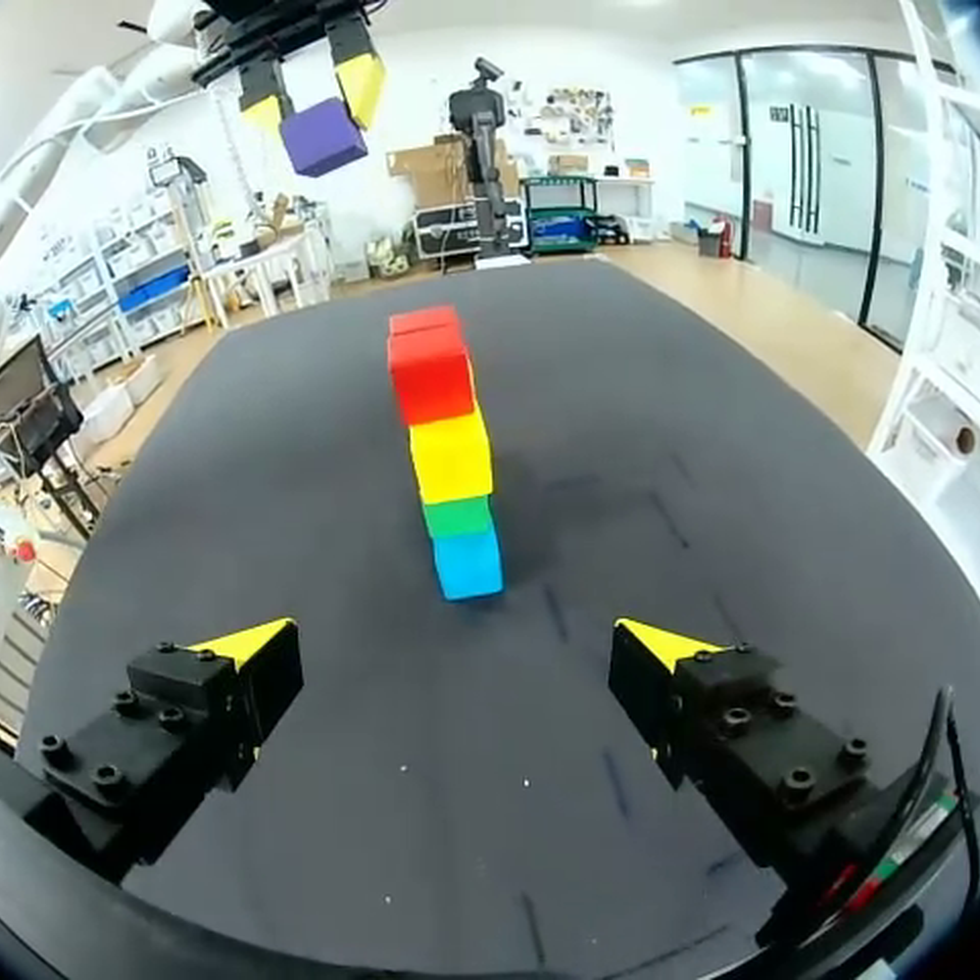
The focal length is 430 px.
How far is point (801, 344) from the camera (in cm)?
195.6
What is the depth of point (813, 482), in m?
0.235
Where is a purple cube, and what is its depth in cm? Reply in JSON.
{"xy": [323, 141], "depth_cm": 14.1}
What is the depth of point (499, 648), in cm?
19.1
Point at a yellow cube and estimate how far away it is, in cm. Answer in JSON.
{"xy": [450, 450], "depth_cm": 16.8}
